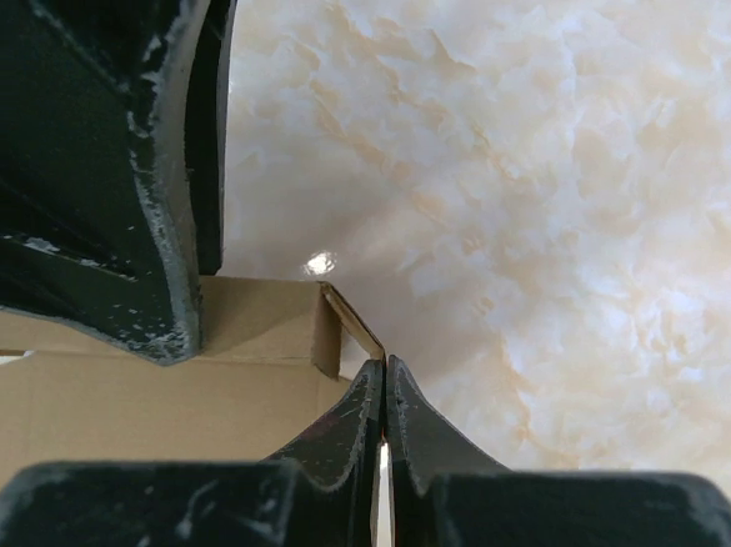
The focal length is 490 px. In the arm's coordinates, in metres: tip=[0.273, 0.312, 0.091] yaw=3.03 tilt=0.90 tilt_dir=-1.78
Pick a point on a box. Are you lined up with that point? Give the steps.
Box: at (283, 349)
Spot straight below the gripper: (367, 350)
Error right in the image: about -0.029 m
Error up in the image: about 0.007 m
Image right, in the arm's axes = (cos(yaw), sin(yaw)) = (cos(3.03), sin(3.03)) = (-0.994, 0.111)
Image up, in the arm's axes = (-sin(yaw), cos(yaw)) = (-0.111, -0.994)
Move = error right * image right + error up * image up = -0.029 * (-0.994, 0.111) + 0.007 * (-0.111, -0.994) = (0.028, -0.010) m
Goal = tip + move = (0.273, 0.312) + (0.028, -0.010) = (0.301, 0.302) m
Distance to move = sqrt(0.028^2 + (-0.010)^2) = 0.030 m
Lined up (within 0.02 m)? 0.030 >= 0.02, so no
